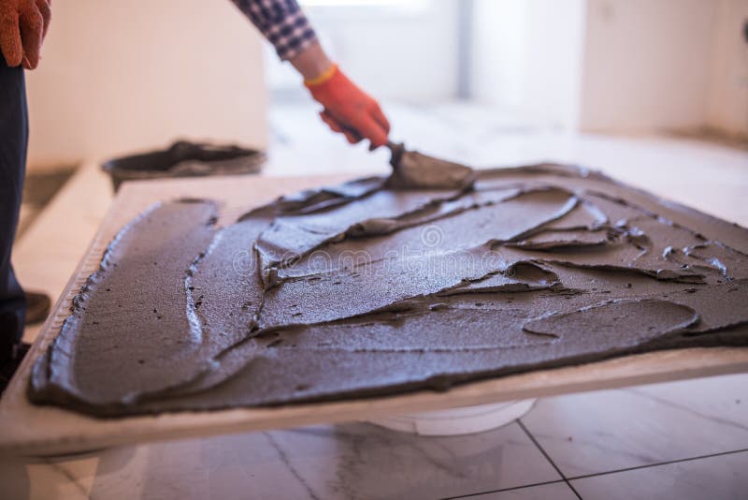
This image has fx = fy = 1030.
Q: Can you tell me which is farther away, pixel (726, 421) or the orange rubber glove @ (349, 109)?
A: orange rubber glove @ (349, 109)
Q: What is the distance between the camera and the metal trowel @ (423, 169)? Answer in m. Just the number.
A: 1.87
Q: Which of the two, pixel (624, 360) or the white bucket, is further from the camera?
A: white bucket
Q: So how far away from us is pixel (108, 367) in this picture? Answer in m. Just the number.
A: 1.24
